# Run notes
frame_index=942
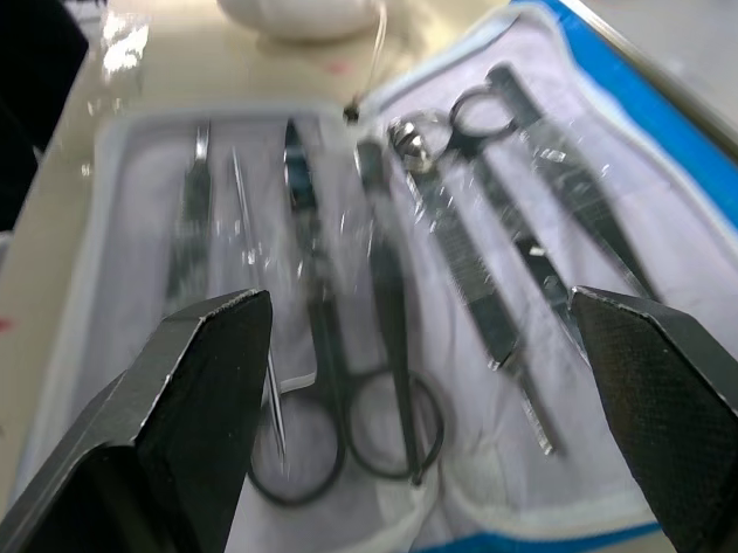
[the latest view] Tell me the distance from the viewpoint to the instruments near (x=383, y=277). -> 13.1 cm
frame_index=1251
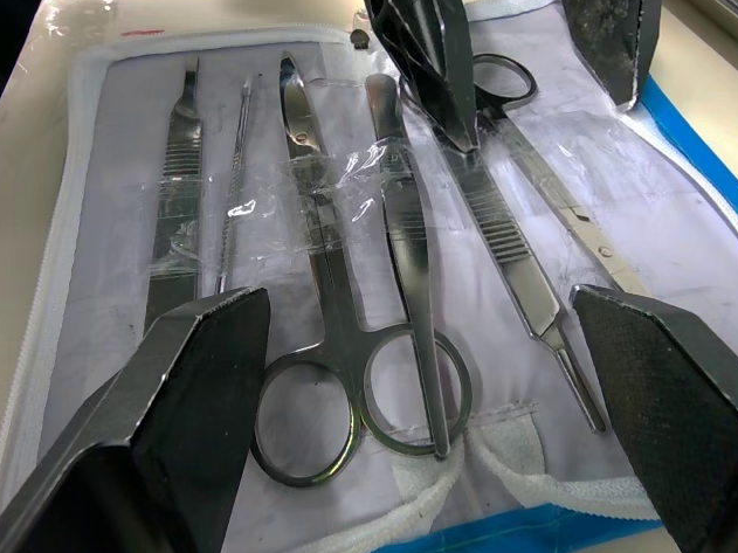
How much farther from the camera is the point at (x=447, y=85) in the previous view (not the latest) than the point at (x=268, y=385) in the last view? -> 8.8 cm
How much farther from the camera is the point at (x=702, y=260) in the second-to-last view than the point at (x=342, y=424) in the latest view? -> 3.3 cm
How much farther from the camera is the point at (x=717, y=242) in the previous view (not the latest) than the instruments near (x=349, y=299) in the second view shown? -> 2.2 cm
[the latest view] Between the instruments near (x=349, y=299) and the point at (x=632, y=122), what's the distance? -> 10.4 cm
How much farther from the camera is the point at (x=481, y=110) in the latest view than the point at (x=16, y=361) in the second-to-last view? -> 2.3 cm
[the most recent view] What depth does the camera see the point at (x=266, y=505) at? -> 8.3 cm
